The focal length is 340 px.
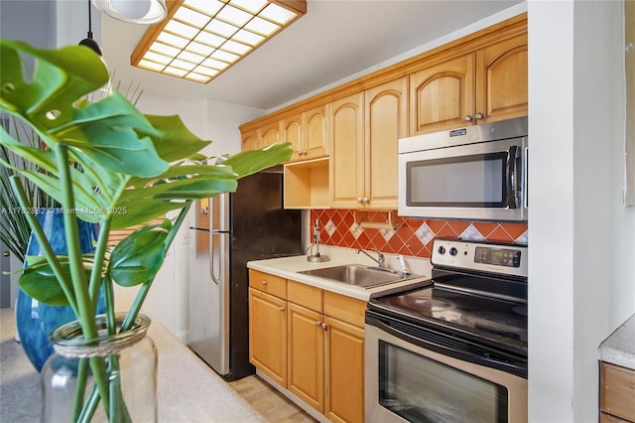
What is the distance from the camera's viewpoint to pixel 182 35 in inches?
77.5

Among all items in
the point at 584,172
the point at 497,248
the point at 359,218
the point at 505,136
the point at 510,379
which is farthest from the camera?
the point at 359,218

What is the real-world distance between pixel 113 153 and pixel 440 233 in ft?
6.95

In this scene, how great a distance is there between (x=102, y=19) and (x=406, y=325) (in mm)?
2238

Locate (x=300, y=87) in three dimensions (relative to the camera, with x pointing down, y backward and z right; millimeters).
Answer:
(-1110, -3045, -156)

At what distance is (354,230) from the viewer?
9.04ft

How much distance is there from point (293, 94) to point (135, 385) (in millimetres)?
3144

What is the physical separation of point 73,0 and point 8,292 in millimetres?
1127

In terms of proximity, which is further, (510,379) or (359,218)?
(359,218)

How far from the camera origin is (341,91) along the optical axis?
240 cm

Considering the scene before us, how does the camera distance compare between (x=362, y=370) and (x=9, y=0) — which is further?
(x=362, y=370)

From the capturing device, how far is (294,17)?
1.79 meters

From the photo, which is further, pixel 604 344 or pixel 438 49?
pixel 438 49

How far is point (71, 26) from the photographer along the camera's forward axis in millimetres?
1295

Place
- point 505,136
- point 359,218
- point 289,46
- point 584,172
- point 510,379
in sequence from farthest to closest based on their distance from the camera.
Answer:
point 359,218 > point 289,46 > point 505,136 > point 510,379 > point 584,172

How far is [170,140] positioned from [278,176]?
2787 mm

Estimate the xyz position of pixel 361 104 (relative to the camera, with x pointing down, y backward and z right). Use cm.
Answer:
(-71, -227, 30)

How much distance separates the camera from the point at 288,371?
239 cm

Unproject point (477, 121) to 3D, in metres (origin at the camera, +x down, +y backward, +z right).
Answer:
(-0.45, -1.69, 0.80)

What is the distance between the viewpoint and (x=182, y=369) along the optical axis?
0.78 meters

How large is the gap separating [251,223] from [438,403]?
1883 mm

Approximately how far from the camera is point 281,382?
246 centimetres

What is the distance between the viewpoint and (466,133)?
5.43 ft
